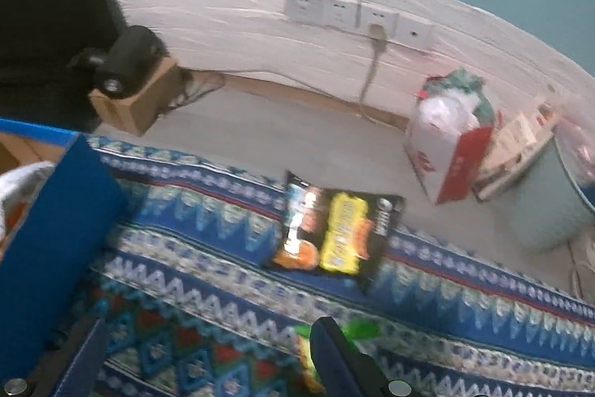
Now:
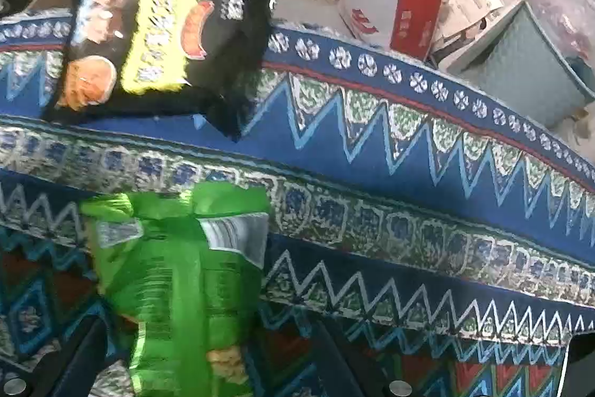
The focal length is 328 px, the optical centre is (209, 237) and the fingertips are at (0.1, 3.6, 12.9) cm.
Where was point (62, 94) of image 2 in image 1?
[278, 255]
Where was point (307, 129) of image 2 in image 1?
[401, 293]
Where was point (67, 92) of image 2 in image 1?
[282, 255]
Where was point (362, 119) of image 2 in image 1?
[429, 288]
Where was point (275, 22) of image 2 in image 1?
[395, 228]
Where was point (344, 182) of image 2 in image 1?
[415, 322]
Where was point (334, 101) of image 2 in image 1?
[417, 278]
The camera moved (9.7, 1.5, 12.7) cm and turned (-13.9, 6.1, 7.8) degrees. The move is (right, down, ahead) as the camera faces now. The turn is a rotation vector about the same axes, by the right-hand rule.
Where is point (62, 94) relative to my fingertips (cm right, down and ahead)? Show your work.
In image 1: (278, 255)
Lens distortion: too large to triangulate
Estimated depth ≈ 13.6 cm
Right of the camera ≈ -7.1 cm
Down from the camera ≈ -6.9 cm
Offset = (right, down, depth) − fingertips = (-7.1, -6.9, 13.6) − (0.1, 3.6, 12.9) = (-7.2, -10.5, 0.7) cm
If I closed now, would that point be between the fingertips? no
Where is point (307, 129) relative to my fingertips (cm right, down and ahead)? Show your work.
In image 1: (401, 293)
Lens distortion: too large to triangulate
Estimated depth ≈ 14.3 cm
Right of the camera ≈ 4.6 cm
Down from the camera ≈ -5.0 cm
Offset = (right, down, depth) − fingertips = (4.6, -5.0, 14.3) − (0.1, 3.6, 12.9) = (4.5, -8.6, 1.4) cm
If I closed now, would that point be between the fingertips? no
